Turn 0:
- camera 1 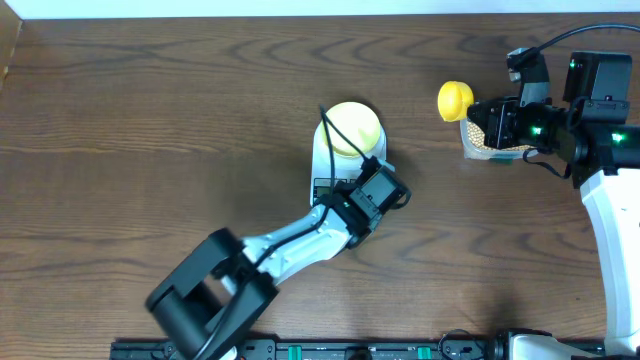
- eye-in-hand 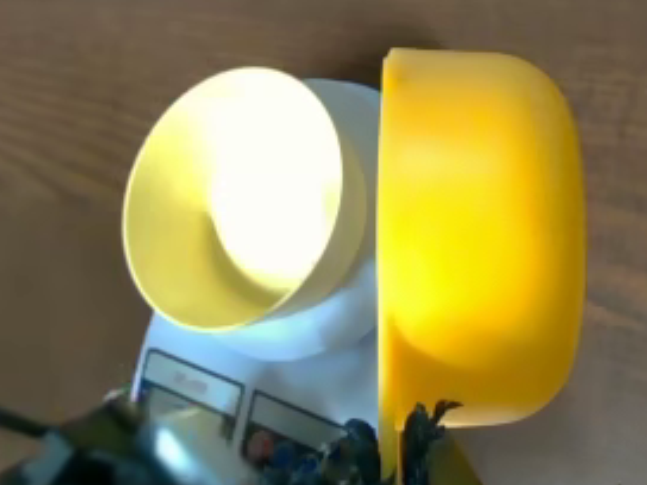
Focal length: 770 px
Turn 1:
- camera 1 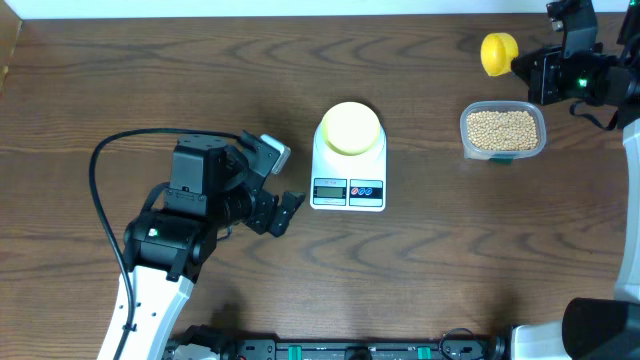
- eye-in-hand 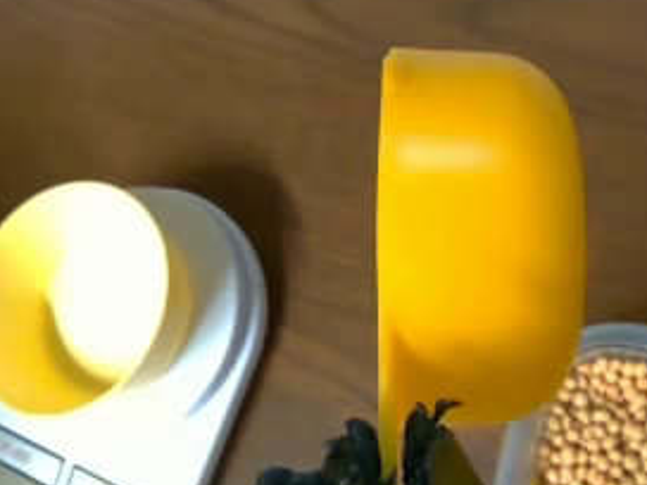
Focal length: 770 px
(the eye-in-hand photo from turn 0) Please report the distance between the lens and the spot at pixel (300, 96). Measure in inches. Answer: It's about 13.2 in away.
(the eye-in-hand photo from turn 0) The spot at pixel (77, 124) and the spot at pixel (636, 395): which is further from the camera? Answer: The spot at pixel (77, 124) is deeper.
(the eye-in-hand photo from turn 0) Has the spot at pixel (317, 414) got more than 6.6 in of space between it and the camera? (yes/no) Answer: Yes.
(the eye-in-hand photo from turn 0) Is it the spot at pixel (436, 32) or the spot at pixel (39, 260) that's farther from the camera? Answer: Looks like the spot at pixel (39, 260).
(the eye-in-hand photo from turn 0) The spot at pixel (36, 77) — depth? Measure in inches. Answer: The camera is 22.1 in from the spot at pixel (36, 77).
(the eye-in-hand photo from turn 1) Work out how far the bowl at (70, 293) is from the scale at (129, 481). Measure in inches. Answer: Just about 4.2 in.
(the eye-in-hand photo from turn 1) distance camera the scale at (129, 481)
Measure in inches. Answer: It's 16.5 in away.
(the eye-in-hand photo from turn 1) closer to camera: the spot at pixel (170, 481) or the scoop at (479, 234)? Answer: The scoop at (479, 234) sits closer.
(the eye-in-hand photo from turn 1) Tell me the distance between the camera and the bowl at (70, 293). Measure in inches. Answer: 17.3 in.
